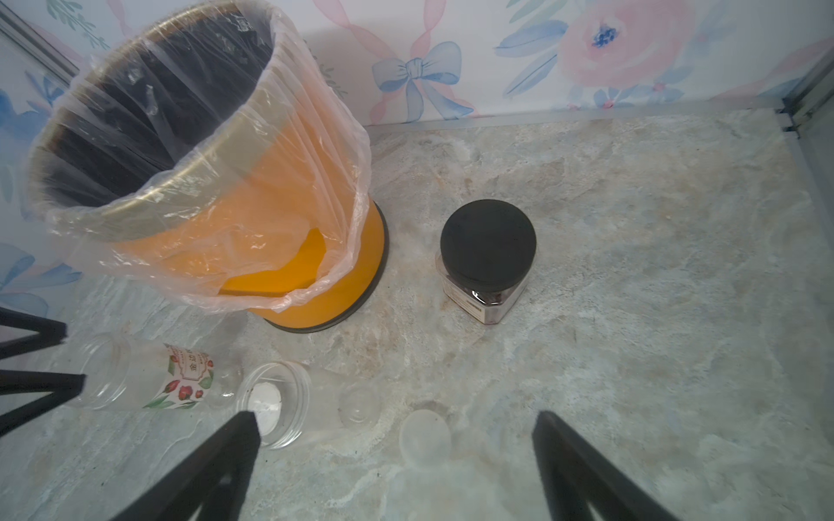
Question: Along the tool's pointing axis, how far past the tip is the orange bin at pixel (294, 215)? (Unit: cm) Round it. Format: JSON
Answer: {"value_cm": 17}

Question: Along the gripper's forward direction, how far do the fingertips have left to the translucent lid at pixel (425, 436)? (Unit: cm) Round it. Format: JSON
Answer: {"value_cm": 15}

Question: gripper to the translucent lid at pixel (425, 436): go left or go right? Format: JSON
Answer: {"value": "right"}

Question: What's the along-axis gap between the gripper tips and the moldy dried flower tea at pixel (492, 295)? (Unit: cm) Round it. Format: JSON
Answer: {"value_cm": 17}

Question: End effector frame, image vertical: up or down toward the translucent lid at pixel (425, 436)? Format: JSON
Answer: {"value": "down"}

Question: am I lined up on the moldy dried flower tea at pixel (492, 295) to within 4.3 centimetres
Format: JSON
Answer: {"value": false}

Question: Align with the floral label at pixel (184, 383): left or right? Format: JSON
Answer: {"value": "left"}

